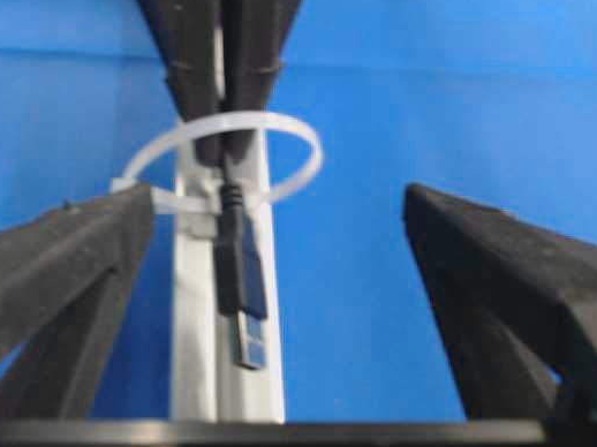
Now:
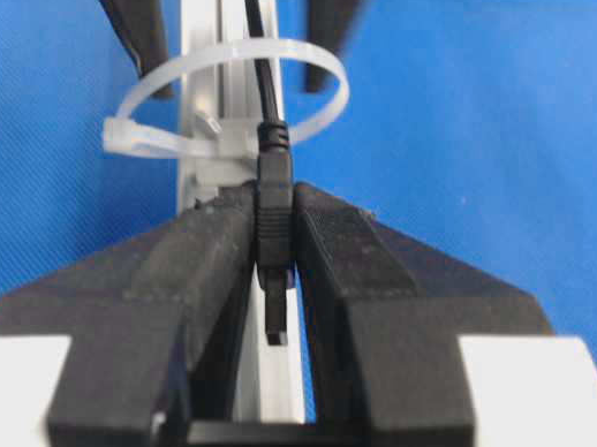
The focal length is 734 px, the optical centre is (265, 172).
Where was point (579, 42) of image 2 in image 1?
[530, 111]
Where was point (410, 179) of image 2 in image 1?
[380, 232]
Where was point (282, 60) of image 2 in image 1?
[267, 130]
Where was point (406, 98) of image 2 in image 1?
[376, 161]
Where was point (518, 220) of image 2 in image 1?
hidden
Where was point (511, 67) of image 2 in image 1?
[469, 134]
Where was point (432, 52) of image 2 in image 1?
[400, 121]
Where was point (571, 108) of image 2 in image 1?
[522, 170]
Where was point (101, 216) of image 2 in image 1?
hidden
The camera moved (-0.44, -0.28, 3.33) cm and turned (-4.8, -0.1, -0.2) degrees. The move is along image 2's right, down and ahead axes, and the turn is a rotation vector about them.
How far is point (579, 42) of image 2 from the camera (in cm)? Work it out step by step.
Match in image 1: (530, 111)
Lens distortion: small
Without the rotation = (530, 111) rotated by (4.8, 0.1, 0.2) degrees = (535, 49)
Shift in x = 535 − 579 = -44 px
Pixels from centre = 535 − 265 = 270 px
Depth = (focal length × move right − pixels from centre × move ahead) ÷ shift = (734 × (-0.44) − 270 × 3.33) ÷ (-44) = (-322.96 − 899.1) ÷ (-44) = -1222.06 ÷ (-44) = 27.8 cm
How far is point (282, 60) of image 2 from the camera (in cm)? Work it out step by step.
Match in image 1: (267, 130)
Lens distortion: small
Without the rotation = (267, 130) rotated by (4.8, 0.1, 0.2) degrees = (269, 68)
Shift in x = 269 − 282 = -13 px
Pixels from centre = 269 − 265 = 4 px
Depth = (focal length × move right − pixels from centre × move ahead) ÷ shift = (734 × (-0.44) − 4 × 3.33) ÷ (-13) = (-322.96 − 13.32) ÷ (-13) = -336.28 ÷ (-13) = 25.9 cm
